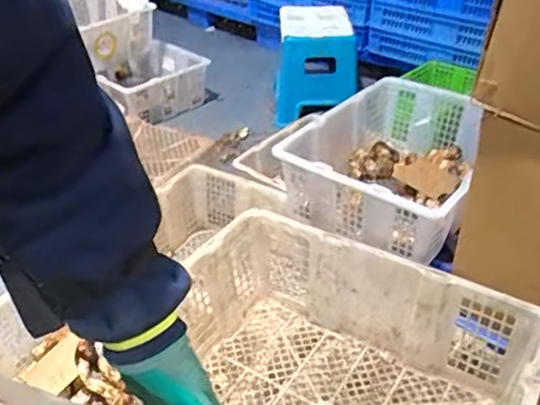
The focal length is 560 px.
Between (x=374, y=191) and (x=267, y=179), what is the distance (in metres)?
0.349

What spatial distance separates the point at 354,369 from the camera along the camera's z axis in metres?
0.830

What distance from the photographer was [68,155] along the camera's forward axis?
34.8cm

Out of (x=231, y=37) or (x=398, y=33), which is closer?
(x=398, y=33)

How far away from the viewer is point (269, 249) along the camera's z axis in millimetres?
893

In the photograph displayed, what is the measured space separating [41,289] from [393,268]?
1.658 ft

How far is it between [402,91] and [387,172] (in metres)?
0.243

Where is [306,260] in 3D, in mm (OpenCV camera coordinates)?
(57, 88, 864)

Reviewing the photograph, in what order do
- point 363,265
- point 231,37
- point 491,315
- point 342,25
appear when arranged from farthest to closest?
point 231,37 → point 342,25 → point 363,265 → point 491,315

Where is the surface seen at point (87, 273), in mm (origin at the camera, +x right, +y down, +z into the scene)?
(-131, 51, 405)

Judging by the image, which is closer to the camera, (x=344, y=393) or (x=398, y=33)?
(x=344, y=393)

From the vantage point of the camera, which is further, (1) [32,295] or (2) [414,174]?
(2) [414,174]

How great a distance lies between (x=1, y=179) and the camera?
344 mm

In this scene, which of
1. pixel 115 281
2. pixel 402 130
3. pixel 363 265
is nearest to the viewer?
pixel 115 281

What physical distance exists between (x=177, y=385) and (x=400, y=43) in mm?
1478

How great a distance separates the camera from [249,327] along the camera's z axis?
90.8 centimetres

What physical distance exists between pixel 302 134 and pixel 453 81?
744 mm

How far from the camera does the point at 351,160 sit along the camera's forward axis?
1195 mm

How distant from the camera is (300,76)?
169.5 cm

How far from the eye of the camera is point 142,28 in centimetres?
179.6

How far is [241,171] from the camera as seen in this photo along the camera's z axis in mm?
1276

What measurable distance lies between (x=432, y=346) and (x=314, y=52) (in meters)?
1.077

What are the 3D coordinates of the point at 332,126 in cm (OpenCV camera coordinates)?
(13.3, -16.2, 119.9)
